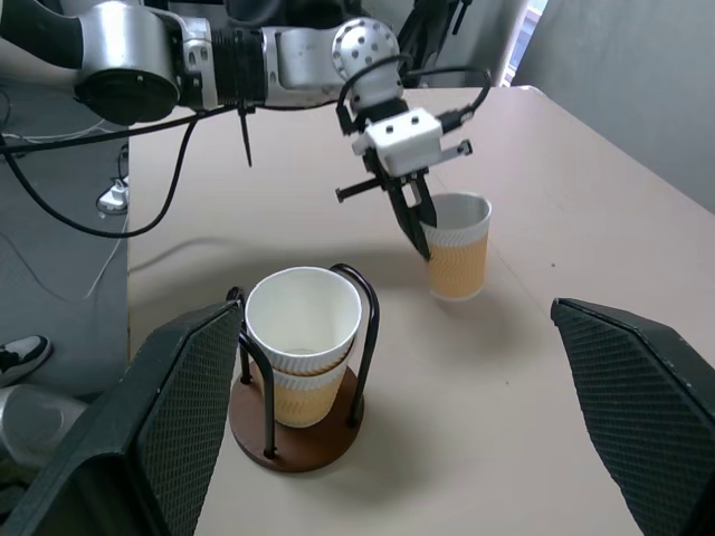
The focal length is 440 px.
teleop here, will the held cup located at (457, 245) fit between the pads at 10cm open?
yes
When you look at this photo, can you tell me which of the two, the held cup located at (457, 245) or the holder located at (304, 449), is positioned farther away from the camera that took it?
the held cup
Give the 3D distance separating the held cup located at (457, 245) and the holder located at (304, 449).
roughly 20.6cm
